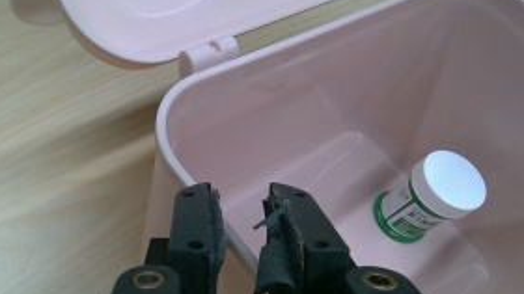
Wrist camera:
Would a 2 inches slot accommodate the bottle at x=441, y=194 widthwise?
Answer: yes
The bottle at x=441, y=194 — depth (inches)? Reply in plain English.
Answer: Seen from the camera, the bottle at x=441, y=194 lies at a depth of 8.9 inches.
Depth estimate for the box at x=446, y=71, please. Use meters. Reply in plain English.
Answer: From where the picture was taken, the box at x=446, y=71 is about 0.245 meters away.
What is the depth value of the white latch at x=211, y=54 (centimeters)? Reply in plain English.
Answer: The white latch at x=211, y=54 is at a depth of 11.8 centimeters.
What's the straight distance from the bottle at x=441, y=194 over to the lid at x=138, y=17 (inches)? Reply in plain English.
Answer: Taking depth into account, the bottle at x=441, y=194 and the lid at x=138, y=17 are 7.3 inches apart.
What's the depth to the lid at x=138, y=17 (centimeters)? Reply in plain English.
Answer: The camera is separated from the lid at x=138, y=17 by 18.0 centimeters.
